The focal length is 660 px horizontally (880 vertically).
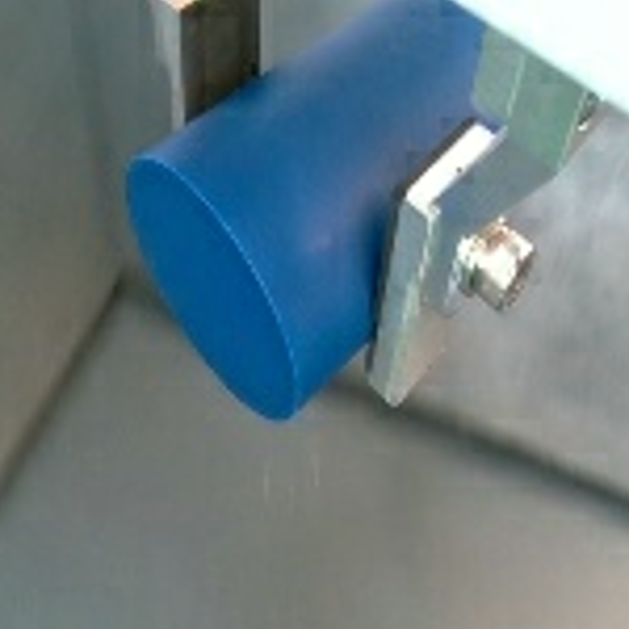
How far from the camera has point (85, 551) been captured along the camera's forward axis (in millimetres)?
278

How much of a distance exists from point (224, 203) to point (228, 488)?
0.646 feet

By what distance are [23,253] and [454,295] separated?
0.825 feet

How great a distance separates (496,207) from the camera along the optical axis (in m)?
0.11

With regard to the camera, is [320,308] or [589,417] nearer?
[320,308]

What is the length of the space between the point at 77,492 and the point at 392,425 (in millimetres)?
154

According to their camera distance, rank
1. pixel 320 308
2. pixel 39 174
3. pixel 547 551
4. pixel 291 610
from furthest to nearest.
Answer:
pixel 39 174 > pixel 547 551 > pixel 291 610 > pixel 320 308

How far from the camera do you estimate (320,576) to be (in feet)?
0.93

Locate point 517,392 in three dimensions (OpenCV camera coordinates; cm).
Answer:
(9.6, 2.8, 31.8)

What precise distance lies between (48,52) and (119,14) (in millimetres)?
41

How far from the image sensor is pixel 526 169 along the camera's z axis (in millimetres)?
110

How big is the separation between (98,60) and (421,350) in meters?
0.28

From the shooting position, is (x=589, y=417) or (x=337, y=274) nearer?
(x=337, y=274)

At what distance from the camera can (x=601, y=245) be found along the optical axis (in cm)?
31.3

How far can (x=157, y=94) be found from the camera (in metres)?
0.35

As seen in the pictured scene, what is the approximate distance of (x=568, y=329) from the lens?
315 millimetres

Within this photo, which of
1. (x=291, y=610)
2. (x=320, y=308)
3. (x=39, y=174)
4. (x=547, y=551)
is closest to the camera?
(x=320, y=308)

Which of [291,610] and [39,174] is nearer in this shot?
[291,610]

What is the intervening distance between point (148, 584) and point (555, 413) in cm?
19.6

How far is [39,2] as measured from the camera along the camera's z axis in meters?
0.34

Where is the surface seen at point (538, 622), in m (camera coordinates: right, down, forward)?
(0.096, 0.100, 0.282)

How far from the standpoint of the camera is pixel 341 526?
298 millimetres

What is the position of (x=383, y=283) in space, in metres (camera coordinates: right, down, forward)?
(0.013, -0.004, 0.130)
